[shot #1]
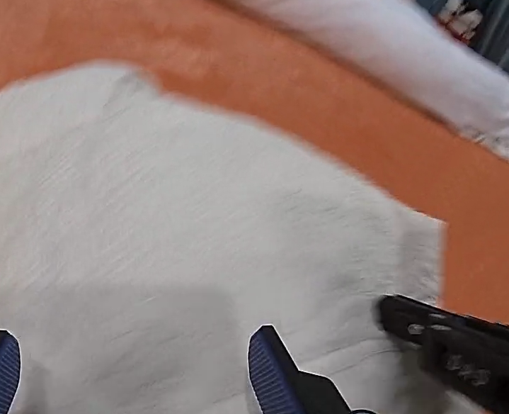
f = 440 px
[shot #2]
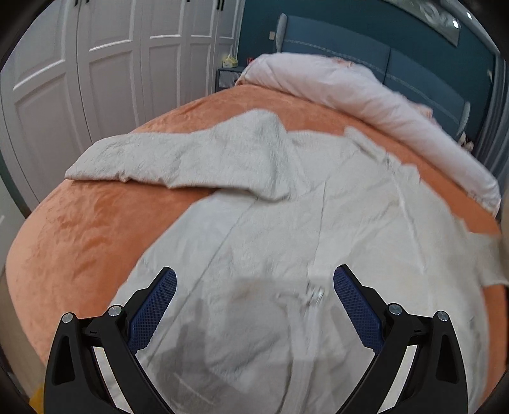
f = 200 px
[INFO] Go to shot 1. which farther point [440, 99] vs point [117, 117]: point [440, 99]
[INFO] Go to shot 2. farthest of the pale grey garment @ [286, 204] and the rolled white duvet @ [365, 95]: the rolled white duvet
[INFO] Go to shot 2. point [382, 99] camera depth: 0.58 meters
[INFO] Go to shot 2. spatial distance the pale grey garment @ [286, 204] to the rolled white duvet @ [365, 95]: 0.71 meters
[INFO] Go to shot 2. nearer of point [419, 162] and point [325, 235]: point [325, 235]
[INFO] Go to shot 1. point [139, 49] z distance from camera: 0.50 meters
